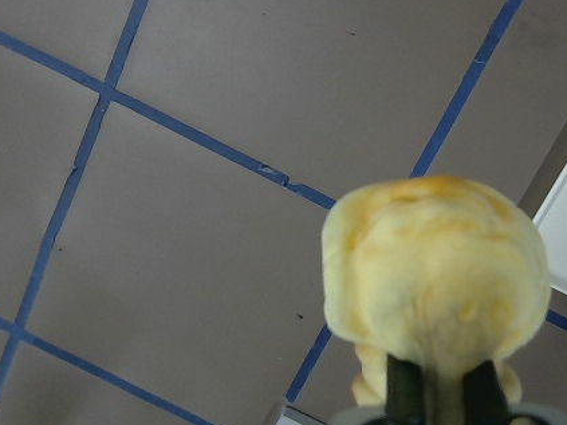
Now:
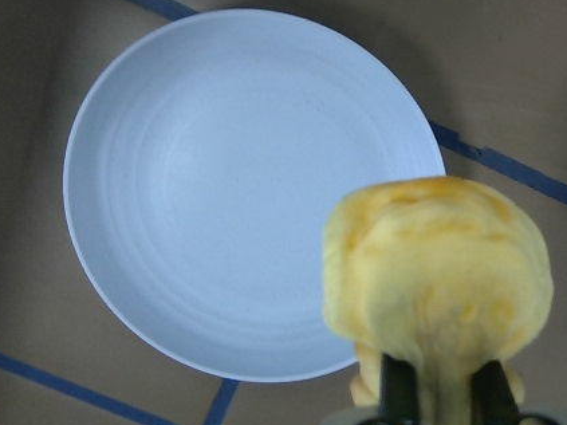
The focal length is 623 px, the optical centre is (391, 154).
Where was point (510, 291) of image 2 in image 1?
moved
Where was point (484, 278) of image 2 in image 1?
moved
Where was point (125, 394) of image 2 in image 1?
[47, 47]
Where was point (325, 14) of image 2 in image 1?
out of view
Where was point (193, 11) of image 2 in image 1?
out of view
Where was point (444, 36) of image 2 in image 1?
out of view
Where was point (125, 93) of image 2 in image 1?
out of view
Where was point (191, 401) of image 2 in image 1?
[97, 55]
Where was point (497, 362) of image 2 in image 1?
on the gripper
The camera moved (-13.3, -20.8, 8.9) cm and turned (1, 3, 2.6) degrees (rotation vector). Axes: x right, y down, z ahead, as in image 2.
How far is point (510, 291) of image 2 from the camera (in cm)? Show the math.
Same point in image 1: it moved, so can't triangulate
Depth ≈ 15.5 cm
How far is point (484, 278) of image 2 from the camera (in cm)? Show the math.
Same point in image 1: it moved, so can't triangulate
Depth ≈ 15.5 cm
